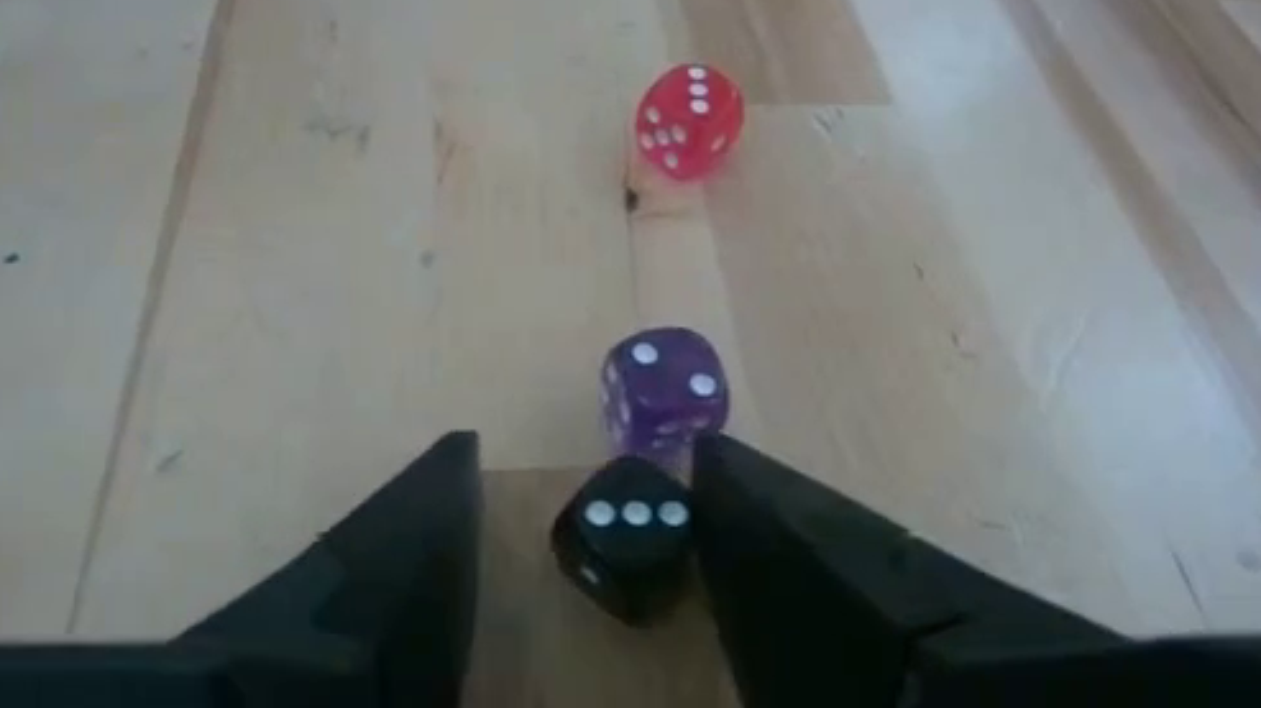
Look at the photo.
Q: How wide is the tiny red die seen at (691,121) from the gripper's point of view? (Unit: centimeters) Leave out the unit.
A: 1.7
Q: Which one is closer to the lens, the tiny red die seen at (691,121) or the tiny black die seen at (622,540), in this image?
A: tiny black die
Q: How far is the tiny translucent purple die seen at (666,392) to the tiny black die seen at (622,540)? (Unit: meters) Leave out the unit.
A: 0.020
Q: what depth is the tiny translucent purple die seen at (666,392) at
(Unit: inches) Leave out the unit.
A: 4.2
